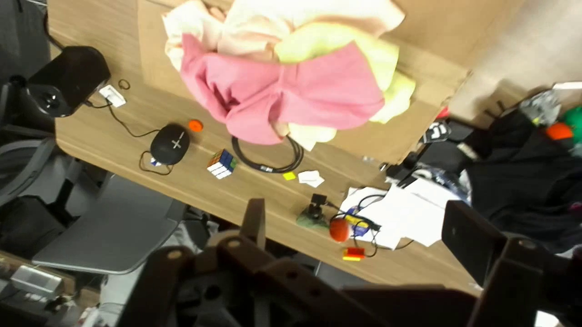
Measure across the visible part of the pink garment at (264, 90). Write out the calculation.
True size: about 25.6 cm
Opposite edges: (187, 87), (383, 97)
Size in pixels = sqrt((383 - 187)^2 + (97 - 87)^2) = 196 px
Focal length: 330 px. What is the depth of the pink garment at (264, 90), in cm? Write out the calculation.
Distance from the camera = focal length * true size / size in pixels = 330 * 25.6 / 196 = 43.1 cm
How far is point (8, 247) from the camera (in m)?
2.21
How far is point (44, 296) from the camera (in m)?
2.16
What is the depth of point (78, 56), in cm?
81.7
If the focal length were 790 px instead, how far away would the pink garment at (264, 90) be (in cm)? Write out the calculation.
Distance from the camera = focal length * true size / size in pixels = 790 * 25.6 / 196 = 103.2 cm
